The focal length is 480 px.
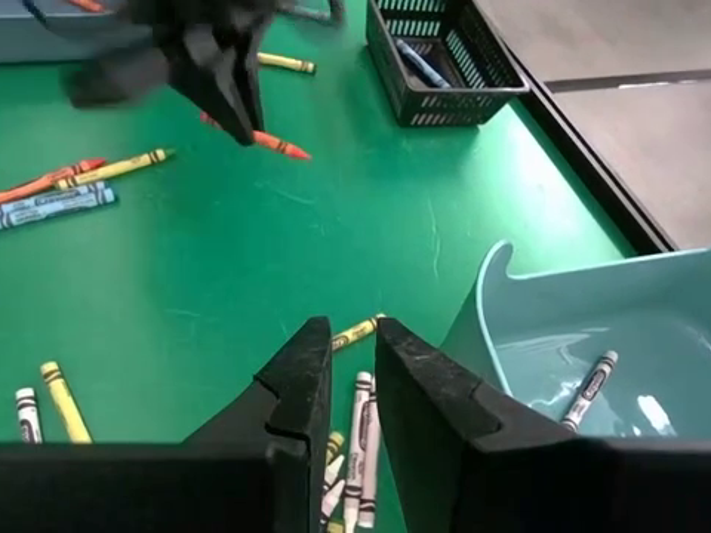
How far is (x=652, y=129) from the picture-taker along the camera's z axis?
6.560 feet

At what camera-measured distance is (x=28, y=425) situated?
0.240 m

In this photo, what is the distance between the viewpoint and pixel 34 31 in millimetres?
349

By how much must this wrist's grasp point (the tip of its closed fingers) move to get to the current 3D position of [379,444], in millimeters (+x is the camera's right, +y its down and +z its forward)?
(12, 86, 173)

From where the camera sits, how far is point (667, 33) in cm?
248.7

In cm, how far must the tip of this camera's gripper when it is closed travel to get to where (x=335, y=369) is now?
20.1

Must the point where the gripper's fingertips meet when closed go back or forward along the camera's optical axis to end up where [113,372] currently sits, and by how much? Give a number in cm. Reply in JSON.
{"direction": "forward", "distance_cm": 16.1}

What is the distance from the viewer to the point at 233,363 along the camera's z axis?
11.44 inches

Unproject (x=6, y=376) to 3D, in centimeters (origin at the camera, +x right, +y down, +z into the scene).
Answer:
(-19.6, 6.2, 25.5)

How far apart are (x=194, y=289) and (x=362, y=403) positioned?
12.9 centimetres

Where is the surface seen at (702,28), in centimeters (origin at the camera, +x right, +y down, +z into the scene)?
(176.9, -121.6, 258.6)

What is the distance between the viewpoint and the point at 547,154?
1.519ft

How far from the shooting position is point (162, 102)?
0.388 meters

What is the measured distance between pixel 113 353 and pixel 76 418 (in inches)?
1.64

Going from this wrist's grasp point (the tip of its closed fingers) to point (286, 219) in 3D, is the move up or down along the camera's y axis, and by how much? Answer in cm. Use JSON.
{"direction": "up", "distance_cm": 5.2}

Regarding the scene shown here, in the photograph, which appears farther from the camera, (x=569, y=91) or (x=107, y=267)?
(x=569, y=91)

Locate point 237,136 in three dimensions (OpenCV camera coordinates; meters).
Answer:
(-0.082, -0.090, 0.328)

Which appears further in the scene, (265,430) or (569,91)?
(569,91)

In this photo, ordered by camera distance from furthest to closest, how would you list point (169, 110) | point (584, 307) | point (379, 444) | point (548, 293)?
point (169, 110), point (584, 307), point (548, 293), point (379, 444)

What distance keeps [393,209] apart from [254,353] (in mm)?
161

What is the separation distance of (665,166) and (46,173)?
2102 mm

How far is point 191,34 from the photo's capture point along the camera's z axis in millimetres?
257

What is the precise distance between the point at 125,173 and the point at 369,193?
187 mm

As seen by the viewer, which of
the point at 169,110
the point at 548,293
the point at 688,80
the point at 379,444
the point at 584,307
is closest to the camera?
the point at 379,444

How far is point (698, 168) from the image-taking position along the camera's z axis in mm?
1931

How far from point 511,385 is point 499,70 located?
0.935 ft

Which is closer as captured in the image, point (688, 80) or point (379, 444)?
point (379, 444)
